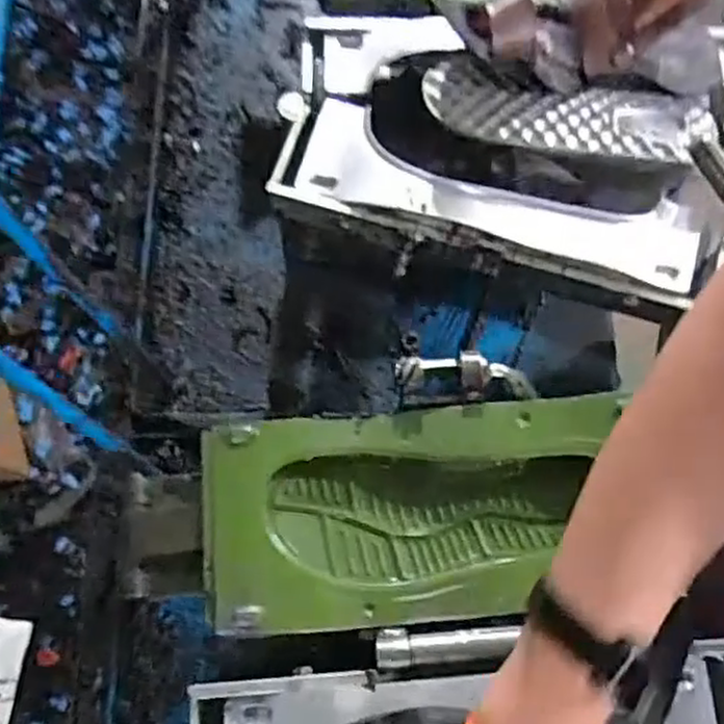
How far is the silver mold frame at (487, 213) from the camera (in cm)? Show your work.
Endpoints: (280, 109), (702, 227)
Actual size ≈ 39.5 cm
Size in pixels = √((702 - 280)² + (227 - 109)²) = 438 px
Focal length ≈ 760 px
Distance = focal length · actual size / size in pixels = 760 · 39.5 / 438 = 68.5 cm
